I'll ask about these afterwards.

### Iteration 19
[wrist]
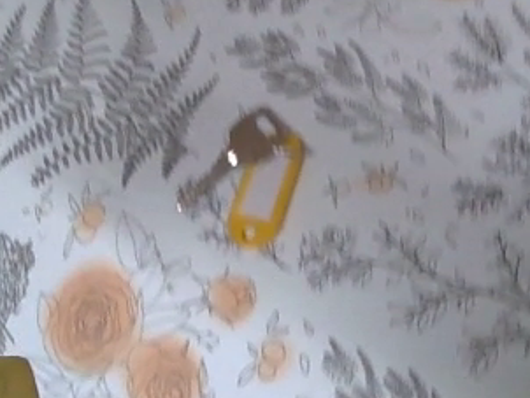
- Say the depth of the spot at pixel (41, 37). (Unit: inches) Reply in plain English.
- It's 13.2 inches away.
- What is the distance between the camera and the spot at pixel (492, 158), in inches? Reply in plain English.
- 9.7 inches, roughly.
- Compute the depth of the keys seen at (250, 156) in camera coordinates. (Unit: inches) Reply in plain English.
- Roughly 10.9 inches from the viewpoint.

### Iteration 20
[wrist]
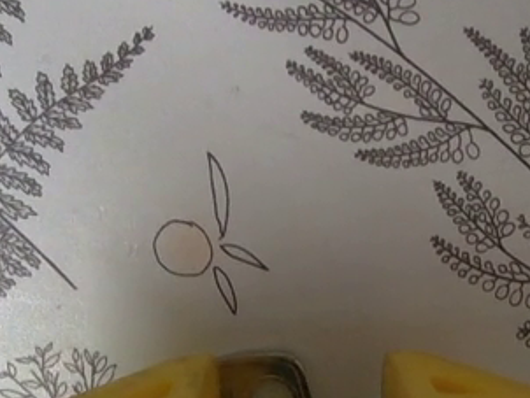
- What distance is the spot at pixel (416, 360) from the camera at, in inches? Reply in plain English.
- About 3.4 inches.
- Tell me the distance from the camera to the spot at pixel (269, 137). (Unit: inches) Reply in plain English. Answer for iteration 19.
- Looks like 10.9 inches.

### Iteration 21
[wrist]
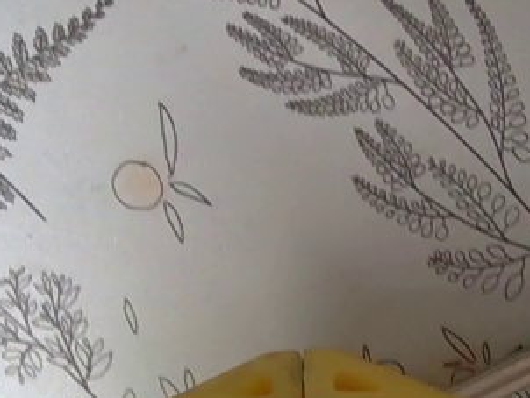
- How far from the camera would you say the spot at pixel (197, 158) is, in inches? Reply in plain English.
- 4.4 inches from the camera.
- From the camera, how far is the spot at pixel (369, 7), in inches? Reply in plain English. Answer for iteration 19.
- Somewhere near 11.1 inches.
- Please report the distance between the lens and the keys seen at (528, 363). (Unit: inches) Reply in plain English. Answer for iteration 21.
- I'd say 4.6 inches.
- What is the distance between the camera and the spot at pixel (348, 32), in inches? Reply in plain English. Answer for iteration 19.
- Roughly 11.1 inches from the viewpoint.
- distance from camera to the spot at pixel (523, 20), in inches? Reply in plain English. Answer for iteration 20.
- About 3.7 inches.
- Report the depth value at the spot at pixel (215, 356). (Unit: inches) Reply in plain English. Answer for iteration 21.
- Estimated at 4.6 inches.
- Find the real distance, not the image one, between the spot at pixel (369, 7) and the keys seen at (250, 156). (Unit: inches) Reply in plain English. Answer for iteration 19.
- ~3.2 inches
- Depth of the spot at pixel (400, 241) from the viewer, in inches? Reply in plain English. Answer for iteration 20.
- Around 3.9 inches.
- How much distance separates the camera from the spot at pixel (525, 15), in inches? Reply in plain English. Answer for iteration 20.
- The spot at pixel (525, 15) sits about 3.7 inches away.
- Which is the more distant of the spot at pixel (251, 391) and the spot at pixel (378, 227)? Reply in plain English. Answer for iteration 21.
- Looks like the spot at pixel (378, 227).
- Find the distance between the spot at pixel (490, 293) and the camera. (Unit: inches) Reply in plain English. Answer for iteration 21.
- 4.5 inches, roughly.
